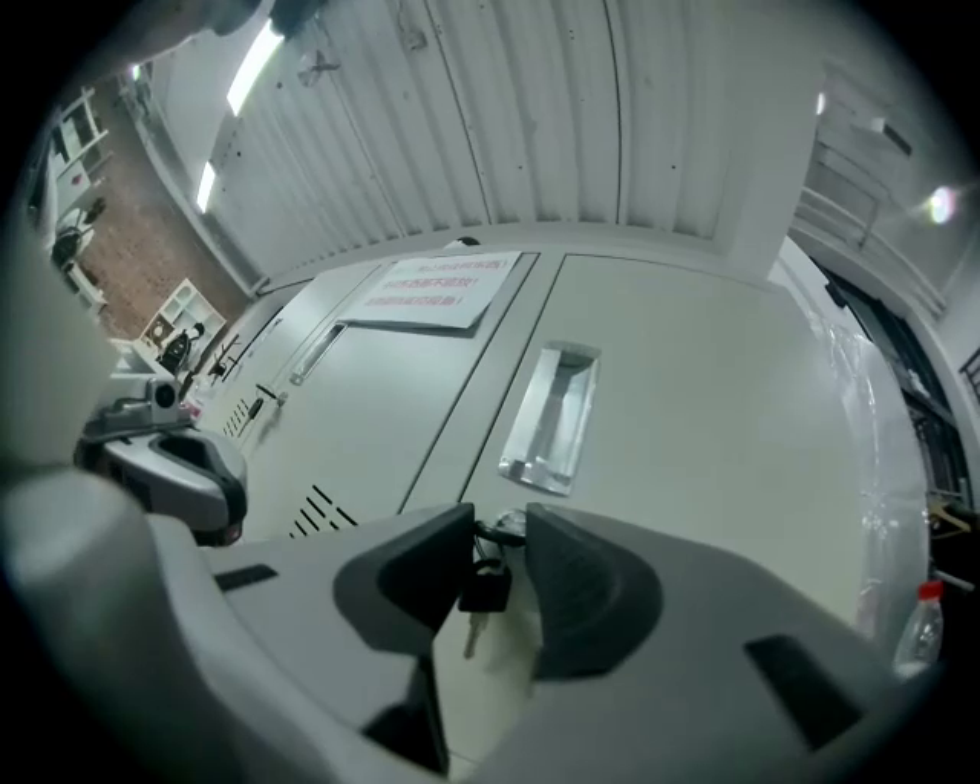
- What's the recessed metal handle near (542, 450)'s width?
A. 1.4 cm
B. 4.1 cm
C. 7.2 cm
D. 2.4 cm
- B
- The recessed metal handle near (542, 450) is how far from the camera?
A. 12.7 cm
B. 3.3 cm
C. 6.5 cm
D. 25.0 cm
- A
